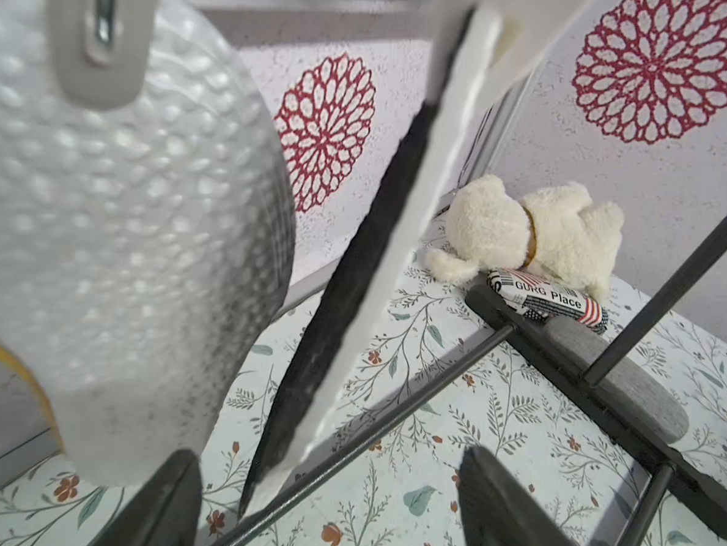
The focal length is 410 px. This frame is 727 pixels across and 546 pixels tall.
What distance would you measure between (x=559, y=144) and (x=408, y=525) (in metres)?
0.664

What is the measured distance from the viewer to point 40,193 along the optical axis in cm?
7.1

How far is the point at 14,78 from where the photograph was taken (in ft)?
0.208

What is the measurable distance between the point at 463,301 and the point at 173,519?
0.499 metres

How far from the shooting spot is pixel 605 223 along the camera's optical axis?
569 millimetres

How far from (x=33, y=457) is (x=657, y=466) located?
1.822 feet

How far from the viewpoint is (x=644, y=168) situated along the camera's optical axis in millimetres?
688

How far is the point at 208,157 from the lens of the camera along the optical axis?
84 millimetres

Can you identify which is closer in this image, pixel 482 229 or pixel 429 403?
pixel 429 403

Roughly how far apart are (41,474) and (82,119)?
1.127ft

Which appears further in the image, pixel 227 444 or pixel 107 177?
pixel 227 444

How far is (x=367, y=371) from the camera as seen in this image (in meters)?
0.440

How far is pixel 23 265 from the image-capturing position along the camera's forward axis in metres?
0.077

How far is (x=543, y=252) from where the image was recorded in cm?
55.4

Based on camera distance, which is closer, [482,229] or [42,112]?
[42,112]

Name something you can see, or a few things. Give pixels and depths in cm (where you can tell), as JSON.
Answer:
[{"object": "pale dimpled insole", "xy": [99, 229], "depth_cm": 7.9}, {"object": "white underside", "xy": [384, 283]}]

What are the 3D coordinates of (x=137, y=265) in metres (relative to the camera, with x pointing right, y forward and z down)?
(-0.049, 0.086, -0.002)

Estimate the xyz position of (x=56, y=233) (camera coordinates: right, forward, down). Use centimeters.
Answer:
(-6.0, 7.6, -0.7)
